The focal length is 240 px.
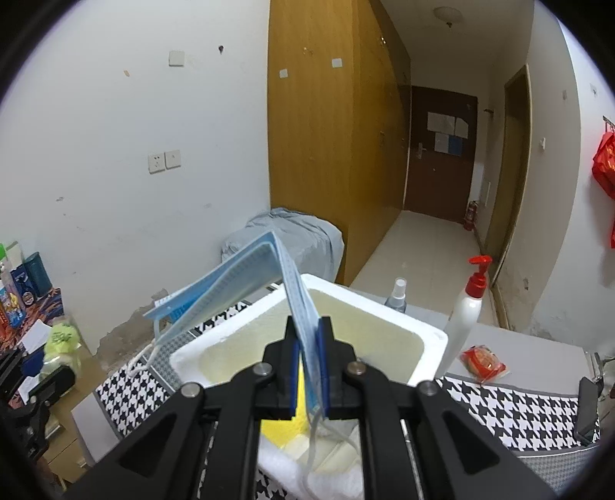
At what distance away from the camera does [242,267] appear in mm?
114

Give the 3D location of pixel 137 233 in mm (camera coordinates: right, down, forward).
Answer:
(-758, -126, 842)

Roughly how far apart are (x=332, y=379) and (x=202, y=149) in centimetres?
124.8

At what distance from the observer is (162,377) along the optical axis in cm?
29.4

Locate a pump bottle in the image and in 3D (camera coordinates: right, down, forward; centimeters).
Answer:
[467,319], at (20.2, 7.3, 24.3)

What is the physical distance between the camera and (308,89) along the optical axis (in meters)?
1.111

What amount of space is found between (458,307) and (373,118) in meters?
1.578

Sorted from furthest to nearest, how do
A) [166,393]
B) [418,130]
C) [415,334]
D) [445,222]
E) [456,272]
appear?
1. [445,222]
2. [418,130]
3. [456,272]
4. [166,393]
5. [415,334]

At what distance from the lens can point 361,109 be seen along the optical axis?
115.3cm

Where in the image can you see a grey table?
(538, 357)

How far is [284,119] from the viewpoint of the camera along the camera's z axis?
1.280 metres

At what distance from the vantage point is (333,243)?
4.470 ft

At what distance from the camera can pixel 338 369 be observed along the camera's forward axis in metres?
0.081

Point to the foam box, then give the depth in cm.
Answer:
(430, 338), 17.9 cm

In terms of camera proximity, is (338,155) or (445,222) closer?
(338,155)

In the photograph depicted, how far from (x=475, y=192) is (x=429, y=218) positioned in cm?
89.8

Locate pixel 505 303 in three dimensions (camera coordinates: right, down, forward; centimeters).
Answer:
(149.3, 31.2, 129.3)

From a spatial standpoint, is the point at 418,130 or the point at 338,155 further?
the point at 418,130

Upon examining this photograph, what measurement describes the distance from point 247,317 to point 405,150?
11.265 feet

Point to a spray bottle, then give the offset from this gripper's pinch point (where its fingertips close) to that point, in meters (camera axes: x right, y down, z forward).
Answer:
[397, 295], offset (0.127, 0.012, 0.191)

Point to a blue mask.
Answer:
(238, 284)

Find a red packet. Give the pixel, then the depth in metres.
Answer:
[484, 363], 0.279 metres

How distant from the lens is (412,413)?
61 millimetres
